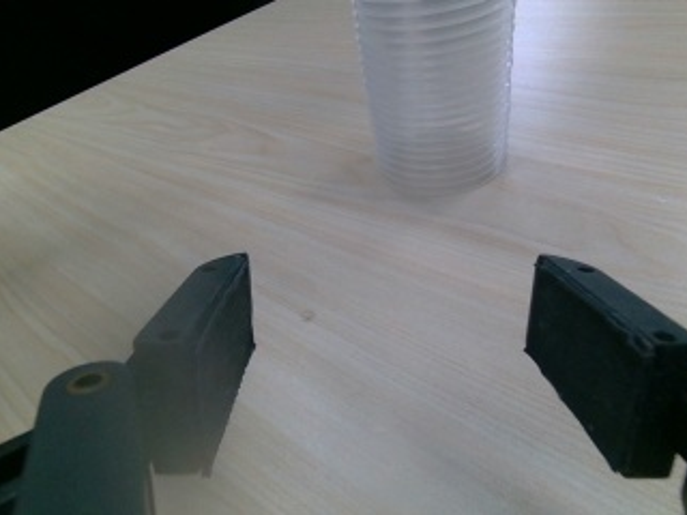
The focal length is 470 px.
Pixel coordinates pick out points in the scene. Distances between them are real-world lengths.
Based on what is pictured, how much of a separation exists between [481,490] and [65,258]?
0.771 feet

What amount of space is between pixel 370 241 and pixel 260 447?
0.103 m

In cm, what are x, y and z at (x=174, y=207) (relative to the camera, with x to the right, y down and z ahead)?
(-9.7, -2.9, 27.0)

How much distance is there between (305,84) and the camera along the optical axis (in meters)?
0.373

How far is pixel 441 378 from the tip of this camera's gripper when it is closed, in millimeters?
60

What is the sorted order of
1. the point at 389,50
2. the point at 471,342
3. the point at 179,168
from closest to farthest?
the point at 471,342 < the point at 389,50 < the point at 179,168

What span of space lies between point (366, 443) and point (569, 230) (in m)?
0.125

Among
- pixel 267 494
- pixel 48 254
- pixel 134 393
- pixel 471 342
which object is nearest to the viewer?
pixel 134 393

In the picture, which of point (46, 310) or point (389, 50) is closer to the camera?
point (389, 50)

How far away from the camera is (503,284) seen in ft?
0.599

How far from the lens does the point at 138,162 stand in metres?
0.324

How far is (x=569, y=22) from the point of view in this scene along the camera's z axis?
0.370m

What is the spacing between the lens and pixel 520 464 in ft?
0.433

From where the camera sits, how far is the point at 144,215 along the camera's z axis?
270 mm

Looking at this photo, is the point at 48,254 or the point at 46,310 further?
the point at 48,254

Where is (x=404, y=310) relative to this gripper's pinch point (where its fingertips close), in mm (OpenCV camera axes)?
(14, 12, 70)

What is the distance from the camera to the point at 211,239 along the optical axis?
0.788ft

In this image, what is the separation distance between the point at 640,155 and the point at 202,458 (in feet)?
0.795

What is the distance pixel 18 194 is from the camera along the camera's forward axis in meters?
0.320

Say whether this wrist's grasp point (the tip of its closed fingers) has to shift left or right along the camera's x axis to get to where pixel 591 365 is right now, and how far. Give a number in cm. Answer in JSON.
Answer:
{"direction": "right", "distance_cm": 3.3}

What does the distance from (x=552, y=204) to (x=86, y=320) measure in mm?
218

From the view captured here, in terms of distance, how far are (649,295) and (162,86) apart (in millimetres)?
422

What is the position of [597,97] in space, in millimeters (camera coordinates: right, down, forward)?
(152, -96, 276)

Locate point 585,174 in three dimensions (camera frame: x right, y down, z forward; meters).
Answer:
(0.117, -0.040, 0.223)

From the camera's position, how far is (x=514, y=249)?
0.195 metres

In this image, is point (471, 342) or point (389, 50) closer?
point (471, 342)

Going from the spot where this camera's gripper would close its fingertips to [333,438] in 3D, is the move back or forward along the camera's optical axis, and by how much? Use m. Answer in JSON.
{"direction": "forward", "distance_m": 0.036}
